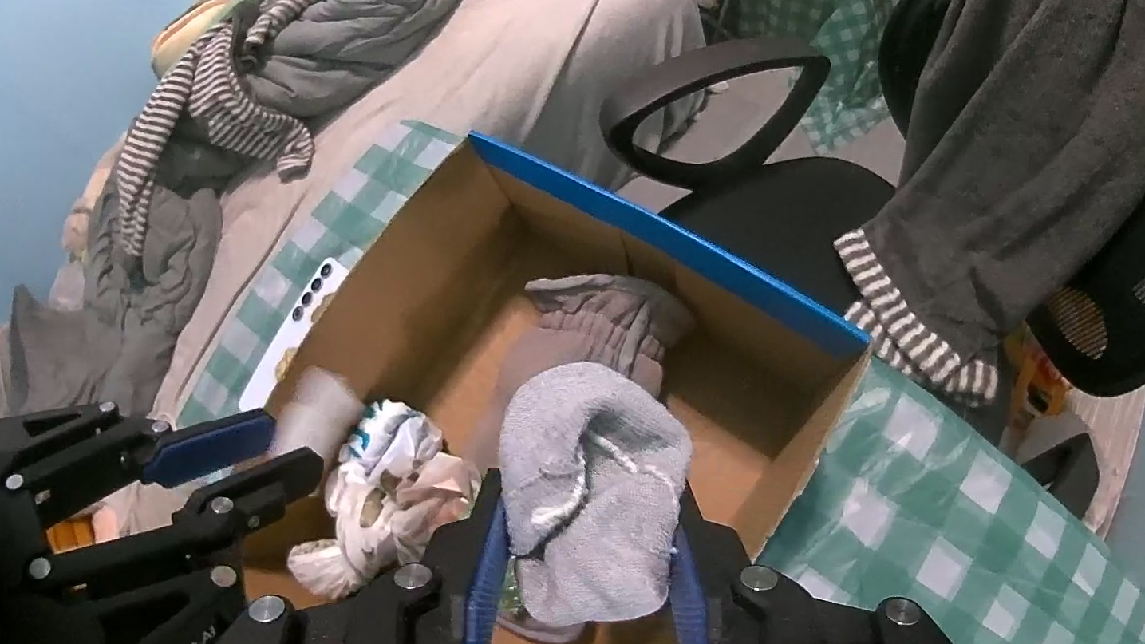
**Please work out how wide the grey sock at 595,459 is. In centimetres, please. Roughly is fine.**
4 centimetres

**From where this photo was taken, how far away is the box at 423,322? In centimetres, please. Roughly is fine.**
30 centimetres

